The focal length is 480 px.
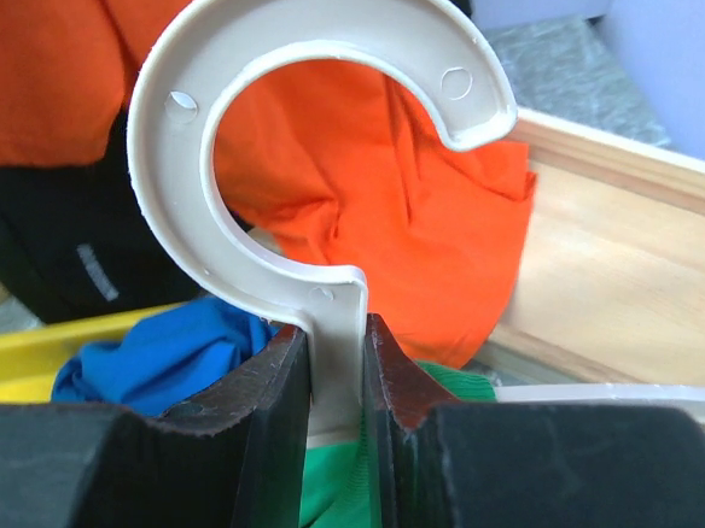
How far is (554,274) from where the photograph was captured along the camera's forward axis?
41.6 cm

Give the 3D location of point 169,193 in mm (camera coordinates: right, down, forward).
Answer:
(-38, -15, 99)

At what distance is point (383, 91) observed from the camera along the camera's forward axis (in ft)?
1.382

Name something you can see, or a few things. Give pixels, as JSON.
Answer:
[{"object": "hanger", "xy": [167, 160]}]

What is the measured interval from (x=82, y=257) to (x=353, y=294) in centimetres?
28.0

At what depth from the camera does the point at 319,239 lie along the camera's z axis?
376 mm

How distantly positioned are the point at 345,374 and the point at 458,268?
11.34 inches

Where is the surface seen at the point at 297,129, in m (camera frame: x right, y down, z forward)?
(-0.044, -0.108, 0.383)

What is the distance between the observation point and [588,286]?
40.9 centimetres

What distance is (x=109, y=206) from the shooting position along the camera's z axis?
31.9cm

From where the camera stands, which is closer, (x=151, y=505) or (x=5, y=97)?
(x=151, y=505)

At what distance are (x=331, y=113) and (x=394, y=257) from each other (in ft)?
0.432

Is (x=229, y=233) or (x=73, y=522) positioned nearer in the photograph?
(x=73, y=522)

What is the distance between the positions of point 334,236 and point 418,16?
314 millimetres

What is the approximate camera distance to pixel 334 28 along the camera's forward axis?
0.086 metres

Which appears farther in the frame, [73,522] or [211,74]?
[211,74]

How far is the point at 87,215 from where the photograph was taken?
1.012 ft

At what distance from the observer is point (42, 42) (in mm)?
230
